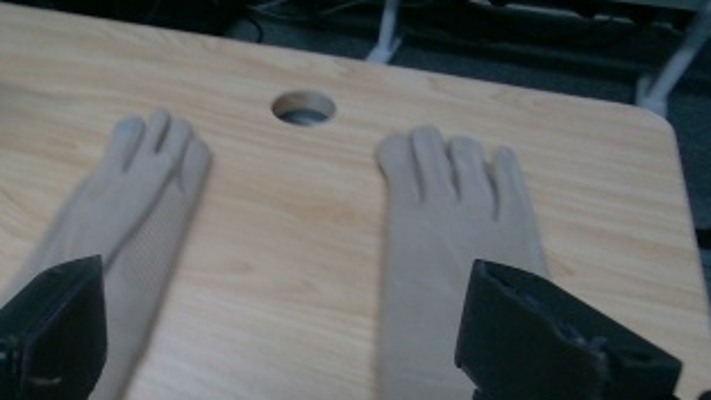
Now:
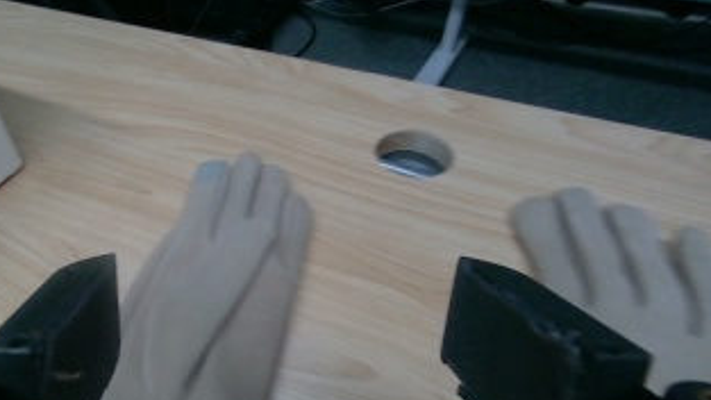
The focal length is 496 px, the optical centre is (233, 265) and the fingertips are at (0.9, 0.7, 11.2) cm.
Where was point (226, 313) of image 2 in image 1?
[131, 228]
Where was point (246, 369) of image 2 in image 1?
[146, 267]
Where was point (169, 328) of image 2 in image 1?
[83, 240]
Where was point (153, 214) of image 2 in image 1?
[77, 163]
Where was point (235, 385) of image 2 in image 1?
[136, 278]
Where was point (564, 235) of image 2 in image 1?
[412, 160]
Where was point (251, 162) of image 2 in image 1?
[161, 117]
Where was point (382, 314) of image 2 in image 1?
[265, 227]
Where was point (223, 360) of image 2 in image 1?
[127, 261]
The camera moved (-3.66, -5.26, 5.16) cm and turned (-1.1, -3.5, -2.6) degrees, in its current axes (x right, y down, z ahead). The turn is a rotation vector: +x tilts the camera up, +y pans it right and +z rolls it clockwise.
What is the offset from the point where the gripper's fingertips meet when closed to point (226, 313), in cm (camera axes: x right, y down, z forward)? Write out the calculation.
Match in image 1: (131, 228)
Lens distortion: small
With the camera's turn undone = (131, 228) rotated by (1.1, 3.5, 2.6) degrees = (164, 215)
Shift in y = 215 - 313 = -98 px
Pixels from centre = 215 - 265 = -50 px
Depth = (focal length · move down - pixels from centre · move ahead) / shift = (496 · (-5.26) - (-50) · 5.16) / (-98) = (-2608.96 - (-258)) / (-98) = -2350.96 / (-98) = 24.0 cm
Right of the camera = (x - centre x) · depth / focal length = (226 - 233) · 24.0 / 496 = -0.3 cm
Down from the camera = (y - centre y) · depth / focal length = (313 - 265) · 24.0 / 496 = 2.3 cm
From the fingertips = (right, down, depth) - fingertips = (-0.3, 2.3, 24.0) - (0.9, 0.7, 11.2) = (-1.2, 1.6, 12.8) cm
Between the fingers? no
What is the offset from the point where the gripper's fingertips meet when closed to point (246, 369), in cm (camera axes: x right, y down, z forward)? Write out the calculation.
Match in image 1: (146, 267)
Lens distortion: small
With the camera's turn undone = (146, 267) rotated by (1.1, 3.5, 2.6) degrees = (177, 254)
Shift in y = 254 - 369 = -115 px
Pixels from centre = 254 - 265 = -11 px
Depth = (focal length · move down - pixels from centre · move ahead) / shift = (496 · (-5.26) - (-11) · 5.16) / (-115) = (-2608.96 - (-56.76)) / (-115) = -2552.2 / (-115) = 22.2 cm
Right of the camera = (x - centre x) · depth / focal length = (246 - 233) · 22.2 / 496 = 0.6 cm
Down from the camera = (y - centre y) · depth / focal length = (369 - 265) · 22.2 / 496 = 4.7 cm
From the fingertips = (right, down, depth) - fingertips = (0.6, 4.7, 22.2) - (0.9, 0.7, 11.2) = (-0.3, 4.0, 11.0) cm
Between the fingers? no
